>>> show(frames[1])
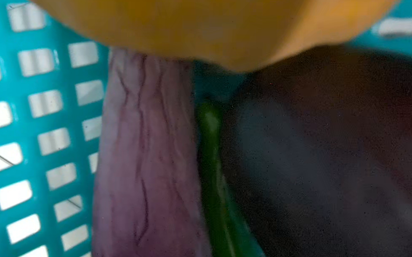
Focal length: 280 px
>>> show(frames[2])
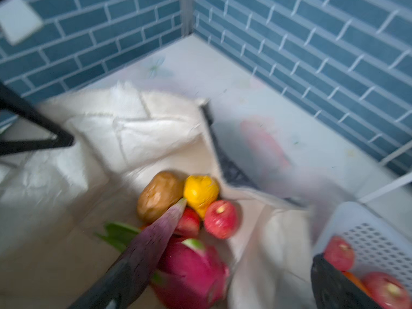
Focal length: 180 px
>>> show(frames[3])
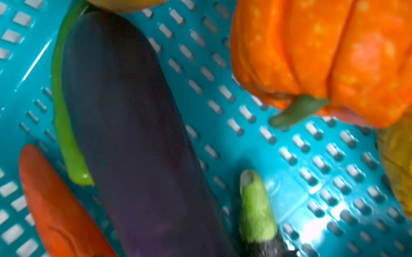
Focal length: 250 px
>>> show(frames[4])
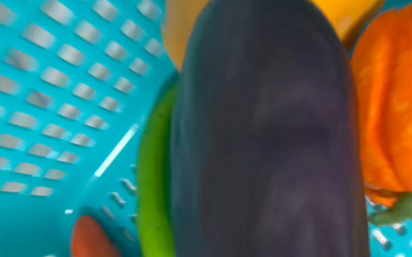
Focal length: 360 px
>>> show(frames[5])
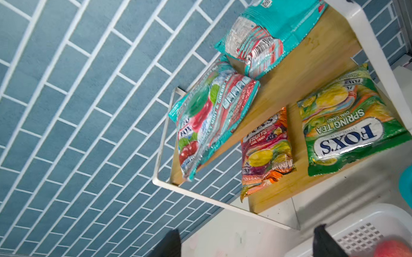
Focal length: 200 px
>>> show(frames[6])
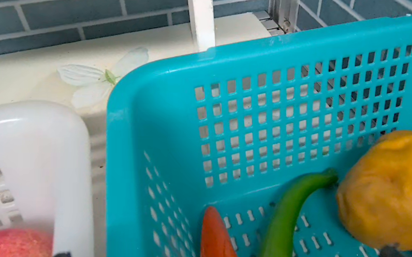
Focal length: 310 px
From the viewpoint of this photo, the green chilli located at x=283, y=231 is 210 millimeters away.
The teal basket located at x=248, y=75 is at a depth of 202 millimeters.
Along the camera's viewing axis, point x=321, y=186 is 250 millimeters out.
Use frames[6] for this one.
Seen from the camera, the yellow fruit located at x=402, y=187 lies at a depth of 185 millimeters.
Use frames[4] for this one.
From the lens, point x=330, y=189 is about 61 millimeters away.
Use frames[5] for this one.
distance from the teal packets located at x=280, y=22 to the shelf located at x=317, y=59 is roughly 71 millimeters
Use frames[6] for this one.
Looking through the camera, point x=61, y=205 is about 133 millimeters away.
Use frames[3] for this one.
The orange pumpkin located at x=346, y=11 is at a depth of 66 millimeters.
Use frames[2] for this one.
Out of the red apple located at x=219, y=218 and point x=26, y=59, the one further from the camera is point x=26, y=59.
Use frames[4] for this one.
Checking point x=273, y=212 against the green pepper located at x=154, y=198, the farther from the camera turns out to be the green pepper located at x=154, y=198.
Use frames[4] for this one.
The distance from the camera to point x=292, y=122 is 63 millimeters.
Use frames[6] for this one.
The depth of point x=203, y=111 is 213 millimeters.
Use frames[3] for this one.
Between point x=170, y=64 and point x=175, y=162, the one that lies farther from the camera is point x=170, y=64.
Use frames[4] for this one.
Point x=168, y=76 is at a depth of 194 millimeters.
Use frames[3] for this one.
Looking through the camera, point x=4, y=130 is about 145 millimeters away.
